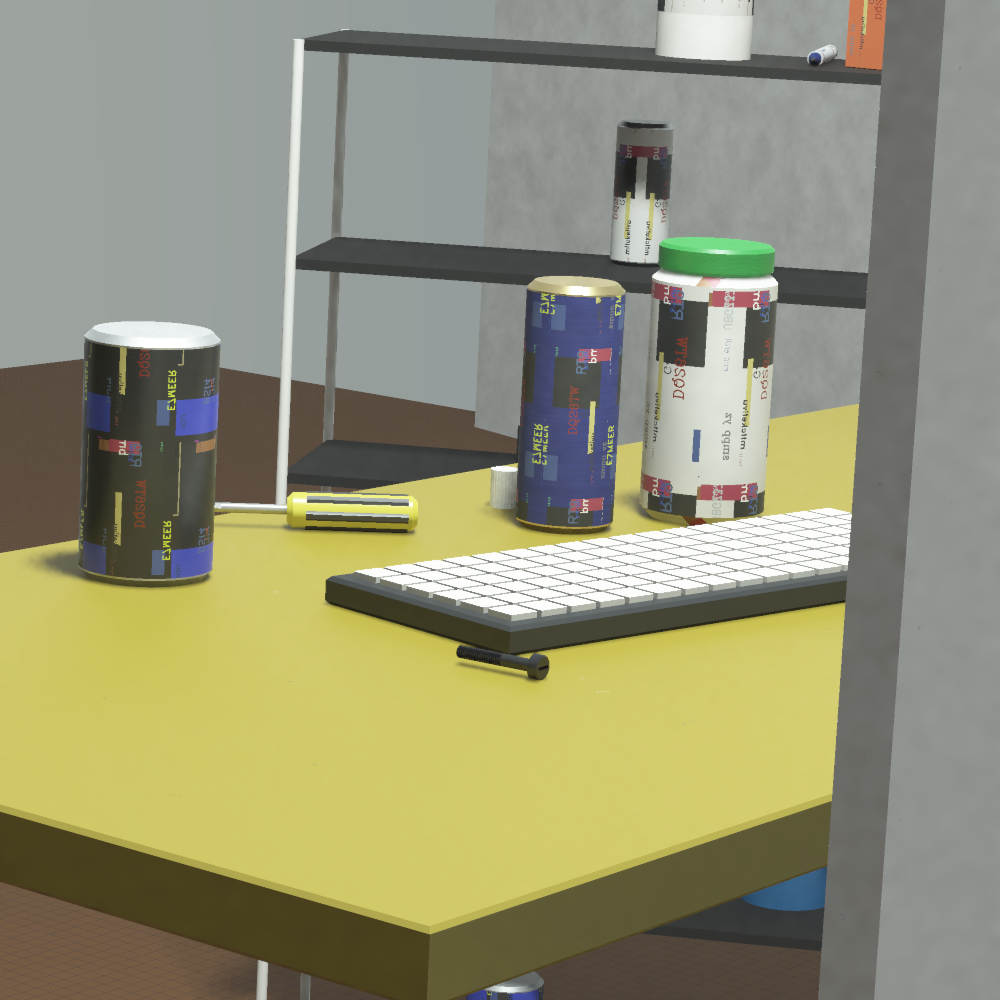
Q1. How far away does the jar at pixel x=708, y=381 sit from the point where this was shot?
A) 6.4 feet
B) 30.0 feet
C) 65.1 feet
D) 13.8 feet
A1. A

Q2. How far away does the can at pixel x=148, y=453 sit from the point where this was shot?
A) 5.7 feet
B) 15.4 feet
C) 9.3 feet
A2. A

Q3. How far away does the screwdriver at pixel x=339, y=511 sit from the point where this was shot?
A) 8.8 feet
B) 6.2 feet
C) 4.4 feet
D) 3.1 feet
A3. B

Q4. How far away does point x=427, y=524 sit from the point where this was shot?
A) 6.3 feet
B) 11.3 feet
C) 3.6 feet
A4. A

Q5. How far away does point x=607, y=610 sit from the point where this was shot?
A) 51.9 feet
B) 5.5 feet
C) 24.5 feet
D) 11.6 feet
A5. B

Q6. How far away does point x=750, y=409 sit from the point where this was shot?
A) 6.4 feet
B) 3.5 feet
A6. A

